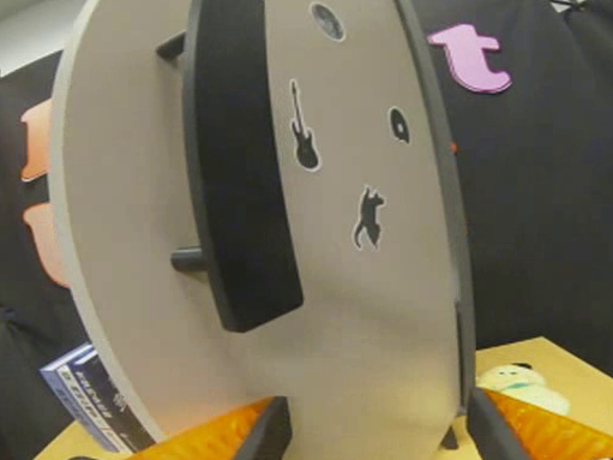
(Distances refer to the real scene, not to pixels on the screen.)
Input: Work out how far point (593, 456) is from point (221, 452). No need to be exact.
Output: around 4 inches
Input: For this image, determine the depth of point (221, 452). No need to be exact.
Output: around 4 inches
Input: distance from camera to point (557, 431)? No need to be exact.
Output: around 3 inches
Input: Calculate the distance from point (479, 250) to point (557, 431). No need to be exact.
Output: around 36 inches
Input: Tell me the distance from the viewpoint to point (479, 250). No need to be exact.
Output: around 37 inches
